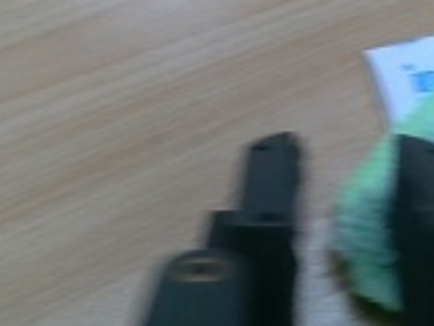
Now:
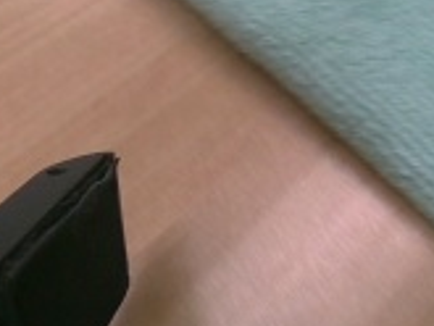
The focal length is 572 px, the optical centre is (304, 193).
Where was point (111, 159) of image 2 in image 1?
on the gripper
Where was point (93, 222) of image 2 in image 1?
on the gripper
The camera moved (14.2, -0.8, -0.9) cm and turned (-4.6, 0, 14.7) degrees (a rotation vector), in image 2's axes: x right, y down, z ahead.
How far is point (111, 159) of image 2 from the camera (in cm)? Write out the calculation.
Same point in image 1: it moves with the camera, so can't triangulate
Depth by eye ≈ 9.2 cm
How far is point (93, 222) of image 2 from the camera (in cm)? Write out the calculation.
Same point in image 1: it moves with the camera, so can't triangulate
Depth by eye ≈ 8.3 cm
